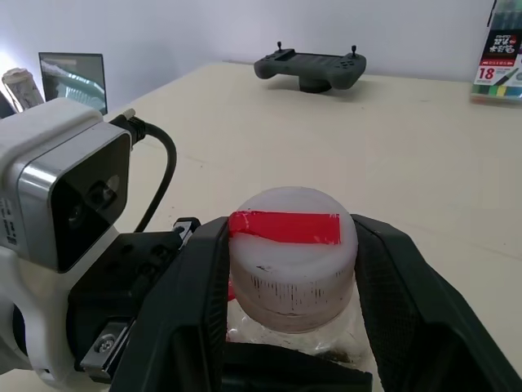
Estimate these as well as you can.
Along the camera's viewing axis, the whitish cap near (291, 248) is 8.6 cm out.
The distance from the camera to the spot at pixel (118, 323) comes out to 11.3 cm.
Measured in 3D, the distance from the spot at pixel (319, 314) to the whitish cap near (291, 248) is 2.0 cm.
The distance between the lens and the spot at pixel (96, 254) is 13.2 cm.
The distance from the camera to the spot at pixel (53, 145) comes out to 9.9 cm.
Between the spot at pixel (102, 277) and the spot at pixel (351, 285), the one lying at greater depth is the spot at pixel (102, 277).
